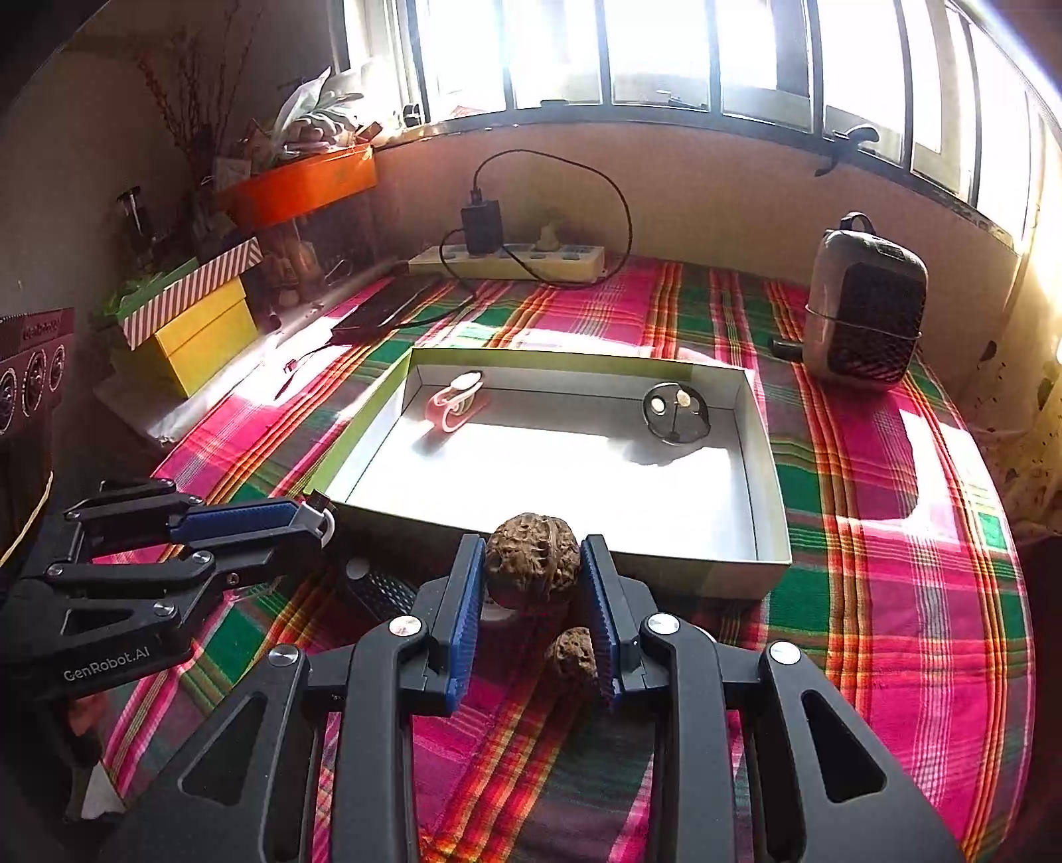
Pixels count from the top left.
* **viewer distance to the shallow white box seen at (691, 520):** 20.6 centimeters.
* **the pink clip distance from viewpoint:** 26.2 centimeters.
* **the walnut seen at (532, 555) span across:** 2.6 centimeters.
* **depth at the walnut seen at (532, 555):** 10.6 centimeters.
